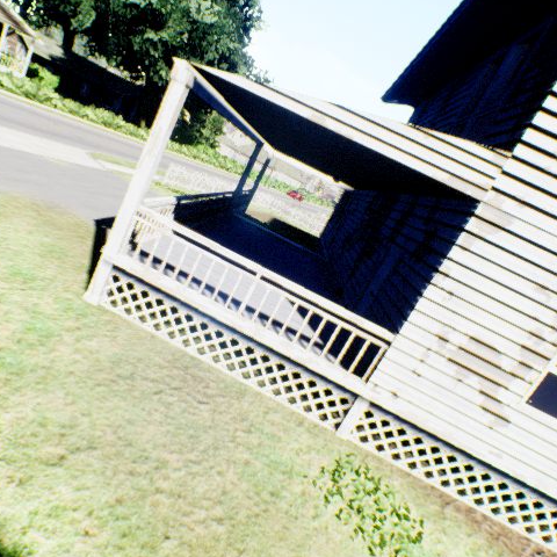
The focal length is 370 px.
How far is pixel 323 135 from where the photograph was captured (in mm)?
6372

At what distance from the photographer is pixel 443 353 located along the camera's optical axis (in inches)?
247

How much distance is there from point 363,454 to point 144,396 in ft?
12.6

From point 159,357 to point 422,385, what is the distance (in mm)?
4312

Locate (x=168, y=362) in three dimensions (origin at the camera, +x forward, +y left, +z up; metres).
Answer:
(6.14, 1.84, -1.37)

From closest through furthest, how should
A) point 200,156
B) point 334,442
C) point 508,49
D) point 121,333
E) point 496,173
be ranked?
point 496,173 < point 121,333 < point 334,442 < point 508,49 < point 200,156

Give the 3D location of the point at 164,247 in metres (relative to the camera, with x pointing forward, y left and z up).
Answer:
(8.10, 2.59, 0.71)

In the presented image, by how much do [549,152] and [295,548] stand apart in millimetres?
6022

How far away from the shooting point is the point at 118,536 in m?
3.49

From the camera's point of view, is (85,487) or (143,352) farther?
(143,352)

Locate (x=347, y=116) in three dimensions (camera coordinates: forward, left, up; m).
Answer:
(5.48, -1.01, 2.43)

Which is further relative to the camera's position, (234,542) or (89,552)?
(234,542)

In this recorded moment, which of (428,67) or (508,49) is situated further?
(428,67)

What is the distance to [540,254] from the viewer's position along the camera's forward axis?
5.80 m

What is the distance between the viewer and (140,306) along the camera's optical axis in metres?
7.25

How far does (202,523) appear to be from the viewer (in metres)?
4.05

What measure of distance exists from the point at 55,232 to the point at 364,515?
26.8 ft

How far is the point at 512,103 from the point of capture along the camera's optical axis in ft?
20.4

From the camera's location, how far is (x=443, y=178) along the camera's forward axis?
5.61 m

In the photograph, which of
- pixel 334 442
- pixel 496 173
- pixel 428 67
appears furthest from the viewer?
pixel 428 67

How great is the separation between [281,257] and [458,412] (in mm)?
7751

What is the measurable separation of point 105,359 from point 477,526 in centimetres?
636

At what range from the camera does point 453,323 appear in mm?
6149
